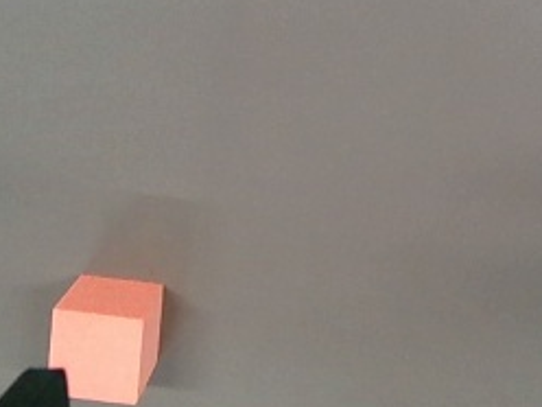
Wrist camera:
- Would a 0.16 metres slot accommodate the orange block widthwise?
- Yes
